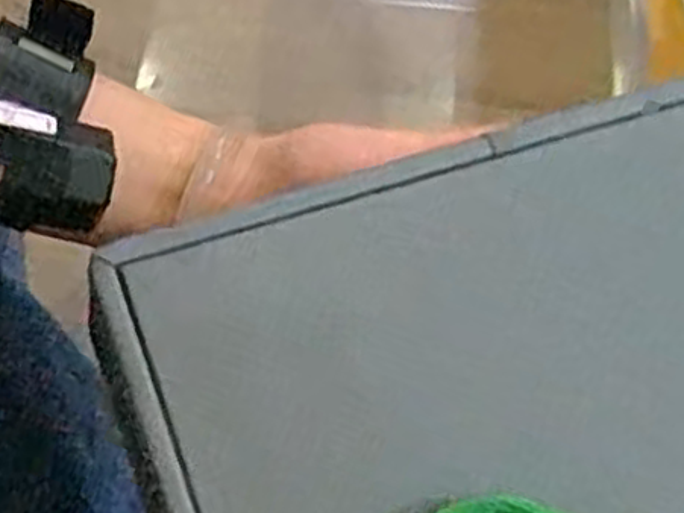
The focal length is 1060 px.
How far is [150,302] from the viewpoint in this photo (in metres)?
0.285

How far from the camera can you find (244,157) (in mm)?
368

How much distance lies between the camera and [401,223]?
11.91 inches

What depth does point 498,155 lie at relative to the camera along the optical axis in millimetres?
313

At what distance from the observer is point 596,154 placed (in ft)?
1.055
